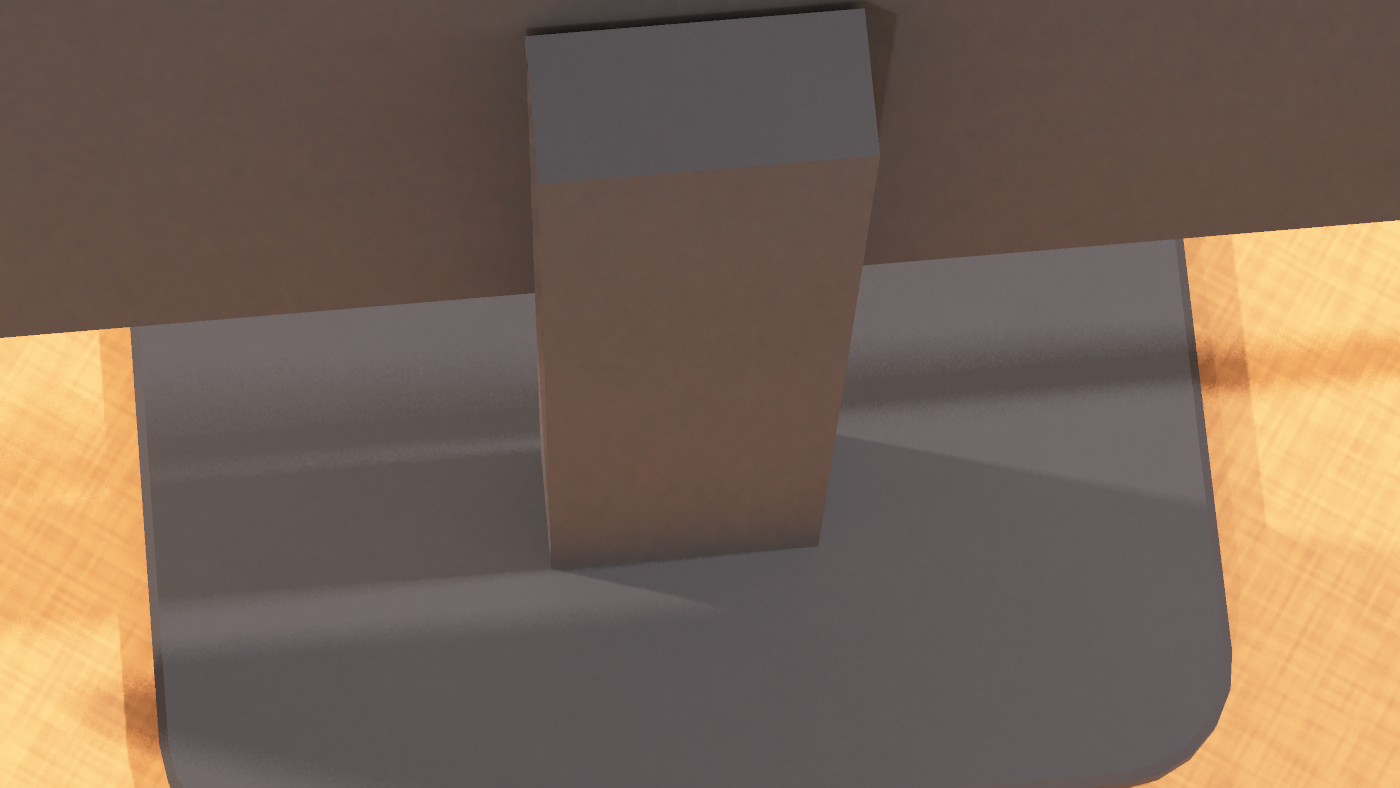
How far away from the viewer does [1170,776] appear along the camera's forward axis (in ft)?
3.917

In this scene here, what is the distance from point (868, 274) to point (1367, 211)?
152mm

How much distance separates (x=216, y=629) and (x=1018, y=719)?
165 mm

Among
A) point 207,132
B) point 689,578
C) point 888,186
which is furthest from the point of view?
point 689,578

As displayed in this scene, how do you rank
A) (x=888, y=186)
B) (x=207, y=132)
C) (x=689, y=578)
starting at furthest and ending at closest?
(x=689, y=578) > (x=888, y=186) > (x=207, y=132)

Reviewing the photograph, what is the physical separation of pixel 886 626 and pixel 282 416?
13.2 cm

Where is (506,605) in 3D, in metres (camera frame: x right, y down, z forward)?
(-0.040, 0.043, 1.191)

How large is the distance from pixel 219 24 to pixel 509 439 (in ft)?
0.942

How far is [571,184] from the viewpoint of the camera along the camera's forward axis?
3.063ft

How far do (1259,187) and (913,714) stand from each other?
0.169 m

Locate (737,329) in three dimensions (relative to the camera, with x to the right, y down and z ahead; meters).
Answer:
(0.007, -0.011, 1.027)

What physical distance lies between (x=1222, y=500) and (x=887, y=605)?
0.075 m

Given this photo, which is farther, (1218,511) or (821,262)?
(1218,511)

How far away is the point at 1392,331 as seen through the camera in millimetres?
1219

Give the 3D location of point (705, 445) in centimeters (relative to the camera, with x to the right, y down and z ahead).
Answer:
(0.1, 1.0, 110.5)

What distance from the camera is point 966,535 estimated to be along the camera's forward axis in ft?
3.924

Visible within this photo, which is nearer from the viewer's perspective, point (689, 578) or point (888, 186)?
point (888, 186)

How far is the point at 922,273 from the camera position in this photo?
121.0 centimetres

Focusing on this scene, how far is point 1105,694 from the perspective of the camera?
1188 mm

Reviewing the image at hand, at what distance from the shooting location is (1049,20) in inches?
37.80

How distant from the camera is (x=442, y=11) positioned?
92.7cm

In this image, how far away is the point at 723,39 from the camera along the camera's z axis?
939mm

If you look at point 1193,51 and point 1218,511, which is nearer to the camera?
point 1193,51
